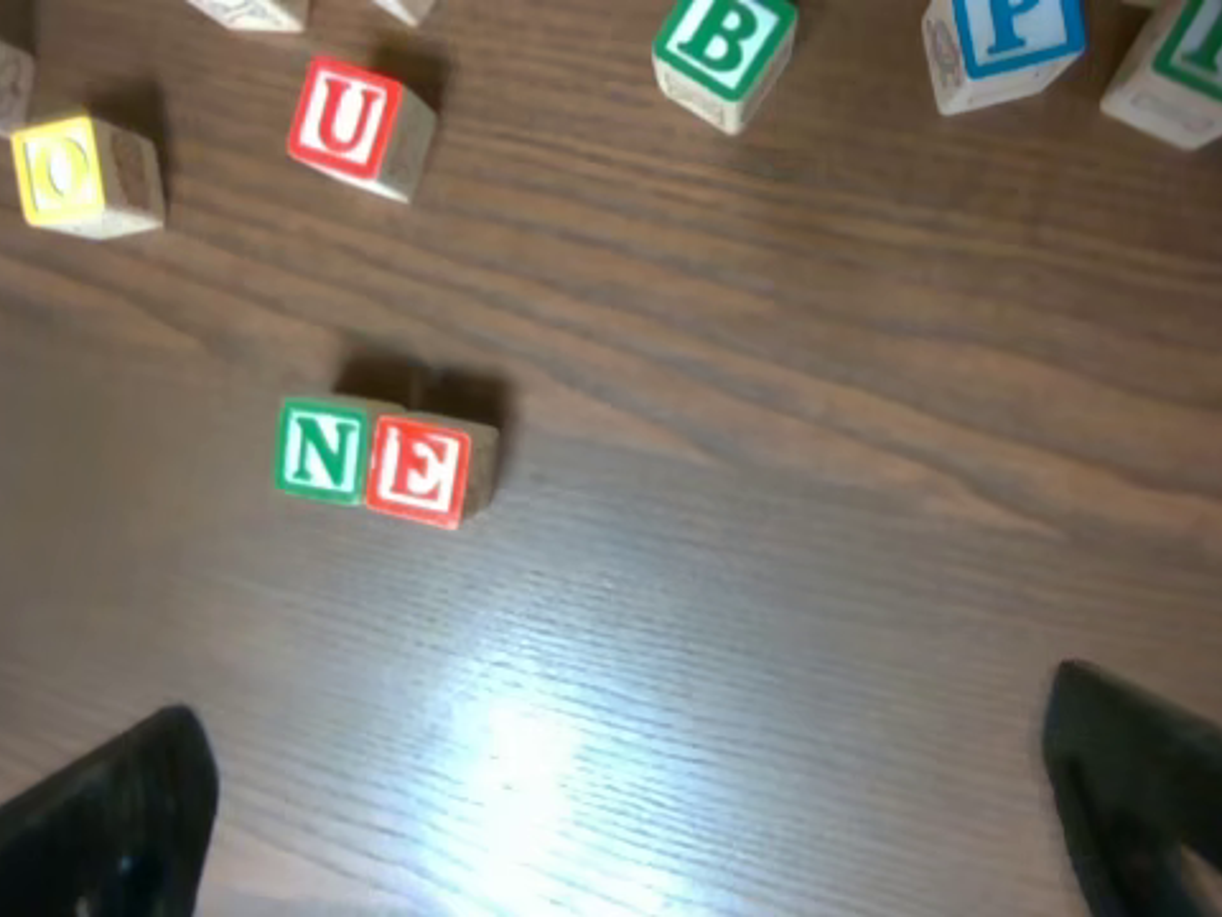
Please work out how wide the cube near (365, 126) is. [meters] around 0.039m
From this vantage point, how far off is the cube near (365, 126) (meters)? around 0.242m
